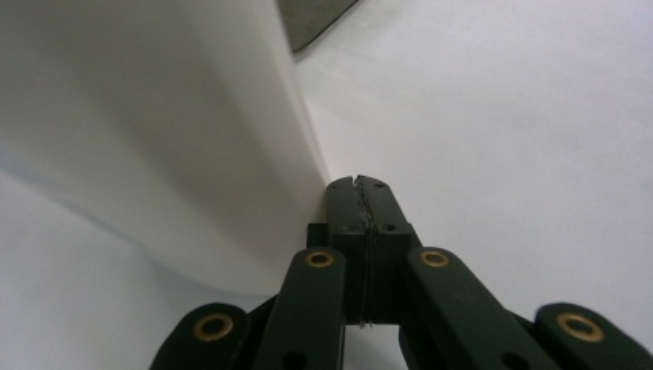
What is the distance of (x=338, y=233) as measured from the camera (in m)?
0.08

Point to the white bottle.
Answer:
(153, 116)

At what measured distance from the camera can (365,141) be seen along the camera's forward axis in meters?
0.16

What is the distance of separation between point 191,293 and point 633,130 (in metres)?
0.19

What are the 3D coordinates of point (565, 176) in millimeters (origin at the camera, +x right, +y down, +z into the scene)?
(97, -3, 134)

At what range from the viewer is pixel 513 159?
0.14 meters

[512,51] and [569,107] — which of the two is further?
[512,51]

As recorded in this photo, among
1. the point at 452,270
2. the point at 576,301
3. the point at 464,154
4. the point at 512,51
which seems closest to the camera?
the point at 452,270

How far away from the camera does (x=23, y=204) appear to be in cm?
17.0

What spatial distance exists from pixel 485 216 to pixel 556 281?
0.104 feet

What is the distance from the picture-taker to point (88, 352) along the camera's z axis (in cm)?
12.9

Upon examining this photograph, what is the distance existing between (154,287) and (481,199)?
0.455ft

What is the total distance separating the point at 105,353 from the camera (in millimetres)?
128

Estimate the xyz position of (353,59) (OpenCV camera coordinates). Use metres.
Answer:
(0.015, -0.069, 0.184)

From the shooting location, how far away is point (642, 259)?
0.379ft

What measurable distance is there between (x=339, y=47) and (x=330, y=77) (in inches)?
0.95

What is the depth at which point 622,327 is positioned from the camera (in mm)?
107
